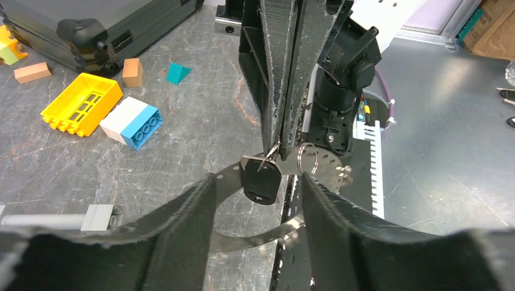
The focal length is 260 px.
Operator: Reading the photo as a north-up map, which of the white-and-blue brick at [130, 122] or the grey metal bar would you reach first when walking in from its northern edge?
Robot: The white-and-blue brick.
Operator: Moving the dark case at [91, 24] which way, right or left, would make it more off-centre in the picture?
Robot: Left.
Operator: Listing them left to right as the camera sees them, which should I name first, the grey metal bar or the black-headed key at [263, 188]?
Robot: The grey metal bar.
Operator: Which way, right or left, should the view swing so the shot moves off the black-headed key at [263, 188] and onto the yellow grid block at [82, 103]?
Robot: Left.
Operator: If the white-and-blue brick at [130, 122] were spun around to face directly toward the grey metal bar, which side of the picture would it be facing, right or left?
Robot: Left.
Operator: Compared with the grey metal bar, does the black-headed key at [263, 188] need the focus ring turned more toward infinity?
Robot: No.
